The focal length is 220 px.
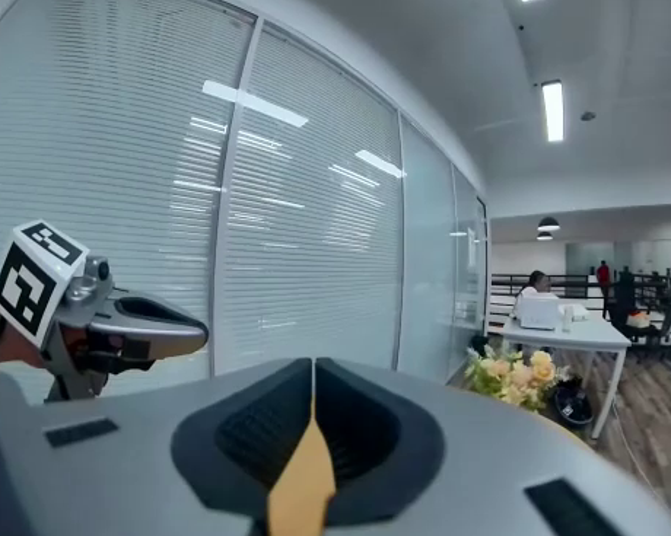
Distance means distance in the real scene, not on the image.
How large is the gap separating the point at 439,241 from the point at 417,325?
0.756m

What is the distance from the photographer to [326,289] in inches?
37.73

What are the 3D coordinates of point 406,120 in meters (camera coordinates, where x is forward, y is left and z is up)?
(1.454, -0.570, 1.123)

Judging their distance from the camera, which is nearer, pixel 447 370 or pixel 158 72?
pixel 158 72

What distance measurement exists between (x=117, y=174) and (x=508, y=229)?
19.387ft

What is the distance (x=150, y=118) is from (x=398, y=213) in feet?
4.394

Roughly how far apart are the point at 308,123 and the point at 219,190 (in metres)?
0.524

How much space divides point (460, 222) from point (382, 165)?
5.037 feet

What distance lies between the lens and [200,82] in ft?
1.743

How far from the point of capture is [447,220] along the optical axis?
197.2 cm

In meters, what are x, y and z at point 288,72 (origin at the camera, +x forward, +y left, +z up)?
(0.759, 0.196, 0.889)

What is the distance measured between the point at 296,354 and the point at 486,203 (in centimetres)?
418.1

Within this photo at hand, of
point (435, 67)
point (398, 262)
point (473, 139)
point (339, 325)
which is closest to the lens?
point (339, 325)

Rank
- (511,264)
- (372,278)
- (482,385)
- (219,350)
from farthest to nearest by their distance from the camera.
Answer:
(511,264)
(372,278)
(219,350)
(482,385)

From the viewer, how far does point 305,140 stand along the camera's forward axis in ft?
2.777

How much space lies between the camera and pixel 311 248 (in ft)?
2.938

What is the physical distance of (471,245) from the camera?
2.691 meters

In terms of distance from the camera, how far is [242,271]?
0.699 meters

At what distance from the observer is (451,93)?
2.361m

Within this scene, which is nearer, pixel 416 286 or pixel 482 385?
pixel 482 385

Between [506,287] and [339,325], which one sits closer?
[339,325]

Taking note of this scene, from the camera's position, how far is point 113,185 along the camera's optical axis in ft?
1.348

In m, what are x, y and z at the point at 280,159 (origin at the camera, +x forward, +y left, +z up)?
(0.771, 0.208, 0.422)
